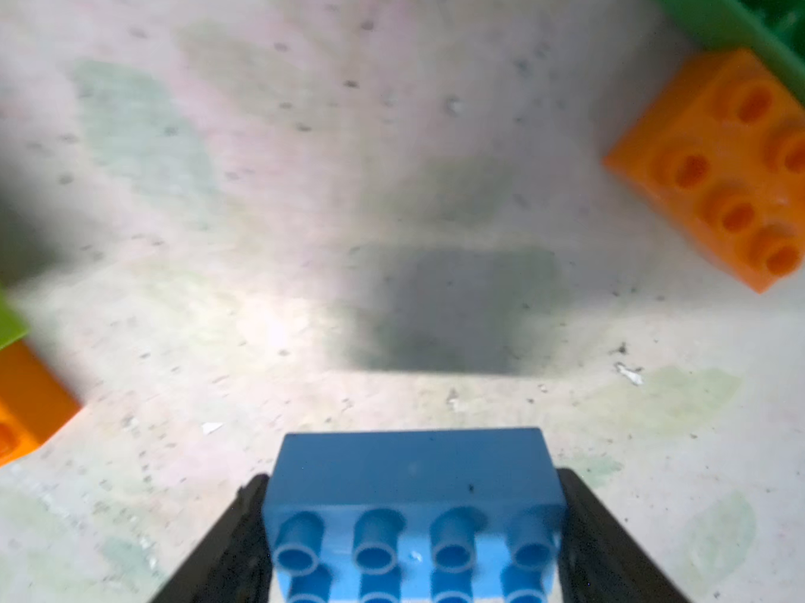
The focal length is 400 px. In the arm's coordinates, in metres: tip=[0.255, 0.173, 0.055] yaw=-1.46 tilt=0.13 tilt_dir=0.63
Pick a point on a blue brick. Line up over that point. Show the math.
Blue brick: at (414, 470)
Where the gripper would land: (405, 486)
Offset right in the picture: about 0.002 m
Offset up in the picture: about 0.013 m
Picture right, in the arm's axes = (cos(yaw), sin(yaw)) = (cos(-1.46), sin(-1.46)) = (0.111, -0.994)
Picture up, in the arm's axes = (-sin(yaw), cos(yaw)) = (0.994, 0.111)
Move = offset right * picture right + offset up * picture up = 0.002 * (0.111, -0.994) + 0.013 * (0.994, 0.111) = (0.013, -0.001) m
Target = tip + move = (0.255, 0.173) + (0.013, -0.001) = (0.268, 0.172) m
Distance to move = sqrt(0.013^2 + (-0.001)^2) = 0.013 m
Lined up to begin with (within 0.02 m)? 0.013 < 0.02, so yes
